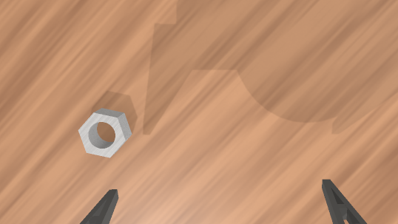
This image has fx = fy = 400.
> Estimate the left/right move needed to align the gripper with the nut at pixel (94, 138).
6.0 centimetres to the left
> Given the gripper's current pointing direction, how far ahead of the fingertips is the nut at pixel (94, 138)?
Roughly 2.5 centimetres
